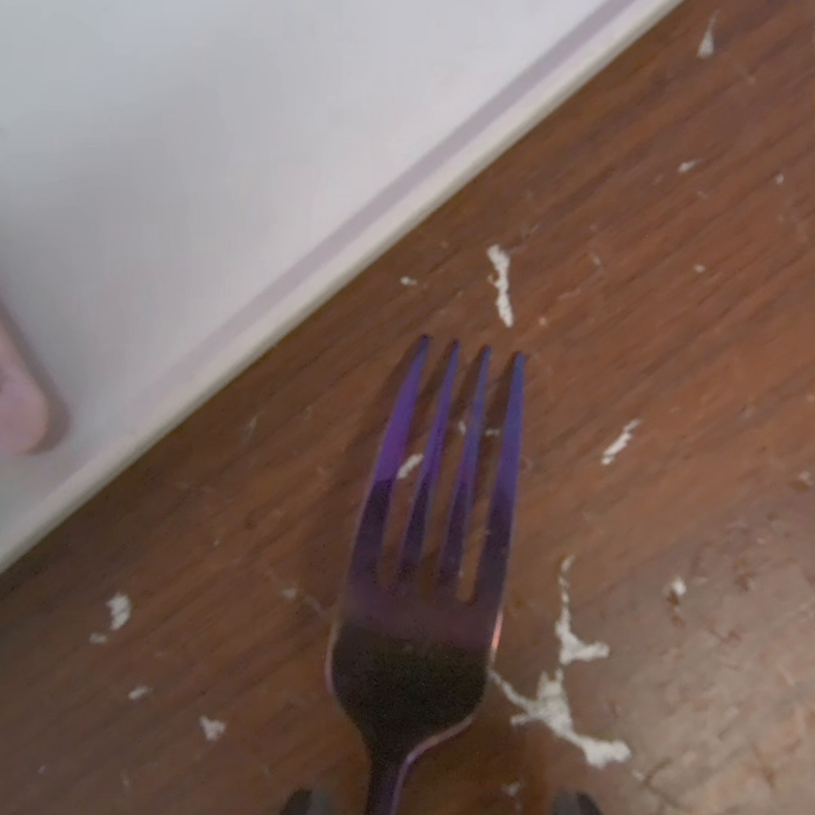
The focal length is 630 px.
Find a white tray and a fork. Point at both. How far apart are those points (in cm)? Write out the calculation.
White tray: at (198, 49), depth ≈ 11.5 cm
Fork: at (411, 649), depth ≈ 10.1 cm
Offset across the image ≈ 10.5 cm
Depth offset = 11.5 - 10.1 = 1.4 cm
Straight-line distance = sqrt(offset across the image^2 + depth offset^2) = sqrt(10.5^2 + 1.4^2) = 10.6 cm
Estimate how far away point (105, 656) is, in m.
0.11
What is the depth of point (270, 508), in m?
0.11
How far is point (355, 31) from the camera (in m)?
0.11
